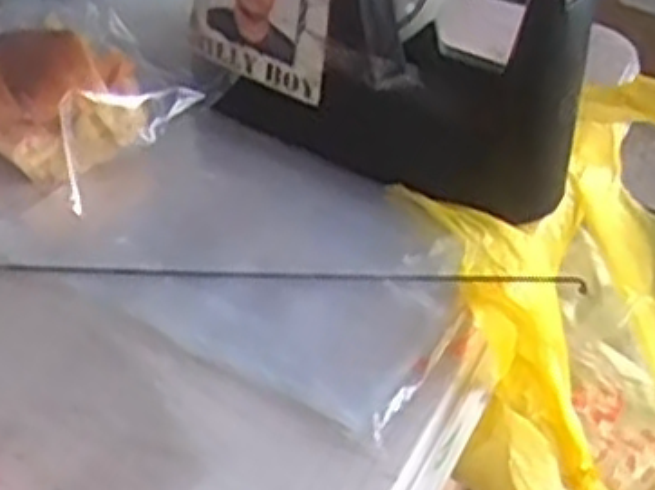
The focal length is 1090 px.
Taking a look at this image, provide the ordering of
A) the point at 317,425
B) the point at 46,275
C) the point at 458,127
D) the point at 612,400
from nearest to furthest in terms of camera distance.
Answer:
the point at 317,425 < the point at 46,275 < the point at 458,127 < the point at 612,400

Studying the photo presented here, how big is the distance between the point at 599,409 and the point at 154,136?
253 millimetres

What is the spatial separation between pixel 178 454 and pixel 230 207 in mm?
142

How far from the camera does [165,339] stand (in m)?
0.397

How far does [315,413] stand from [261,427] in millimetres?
20

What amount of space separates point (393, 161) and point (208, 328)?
0.126m

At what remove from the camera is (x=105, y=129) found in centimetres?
46.4

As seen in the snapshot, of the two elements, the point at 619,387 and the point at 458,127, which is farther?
the point at 619,387

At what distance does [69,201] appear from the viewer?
45.1cm

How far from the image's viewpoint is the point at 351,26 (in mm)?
461

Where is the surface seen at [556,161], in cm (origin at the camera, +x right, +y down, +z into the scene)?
(9.5, -3.4, 45.4)

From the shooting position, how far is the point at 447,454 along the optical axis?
387 mm

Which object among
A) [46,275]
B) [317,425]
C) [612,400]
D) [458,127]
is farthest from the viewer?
[612,400]

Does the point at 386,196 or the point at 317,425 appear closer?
the point at 317,425

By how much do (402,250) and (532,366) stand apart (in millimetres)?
80

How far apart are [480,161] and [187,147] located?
0.444 ft

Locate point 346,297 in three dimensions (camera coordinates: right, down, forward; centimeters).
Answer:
(0.7, 2.0, 42.1)

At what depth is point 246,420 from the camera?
367mm

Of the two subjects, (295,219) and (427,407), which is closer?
(427,407)

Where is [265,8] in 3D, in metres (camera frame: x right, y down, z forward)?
(-0.027, -0.103, 0.478)

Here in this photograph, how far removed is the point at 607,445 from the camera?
20.43 inches

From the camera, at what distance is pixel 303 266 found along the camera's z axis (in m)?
0.430

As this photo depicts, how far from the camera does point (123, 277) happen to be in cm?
42.1
